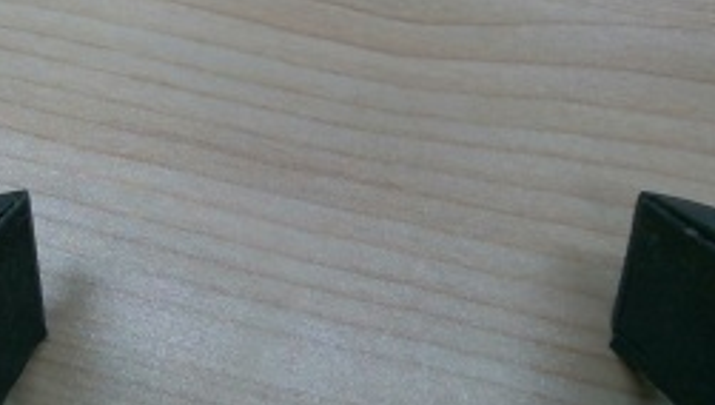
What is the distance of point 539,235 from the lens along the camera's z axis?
0.355 feet

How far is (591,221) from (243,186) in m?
0.059

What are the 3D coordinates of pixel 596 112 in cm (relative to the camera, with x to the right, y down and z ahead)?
(4.3, -1.7, 12.0)

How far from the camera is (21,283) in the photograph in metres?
0.074

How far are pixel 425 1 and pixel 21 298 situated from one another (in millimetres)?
94

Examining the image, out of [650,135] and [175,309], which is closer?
[175,309]

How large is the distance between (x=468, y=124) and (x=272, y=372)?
56 millimetres

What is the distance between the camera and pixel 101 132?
106 millimetres

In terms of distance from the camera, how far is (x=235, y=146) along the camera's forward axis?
0.108 m

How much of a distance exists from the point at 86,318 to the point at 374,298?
1.78 inches

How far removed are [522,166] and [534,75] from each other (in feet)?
0.067

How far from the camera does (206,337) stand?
0.307 ft

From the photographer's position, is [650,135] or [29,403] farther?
[650,135]

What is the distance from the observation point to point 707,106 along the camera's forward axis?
0.124m

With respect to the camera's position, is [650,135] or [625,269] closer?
[625,269]

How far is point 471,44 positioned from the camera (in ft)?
0.405

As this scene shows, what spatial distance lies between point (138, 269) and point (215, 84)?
0.038 metres

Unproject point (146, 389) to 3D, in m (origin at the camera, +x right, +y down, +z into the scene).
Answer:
(-0.031, 0.028, 0.089)

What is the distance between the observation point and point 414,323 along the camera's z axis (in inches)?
3.90

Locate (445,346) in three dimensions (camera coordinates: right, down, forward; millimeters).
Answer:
(13, 22, 98)

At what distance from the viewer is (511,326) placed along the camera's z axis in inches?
3.97
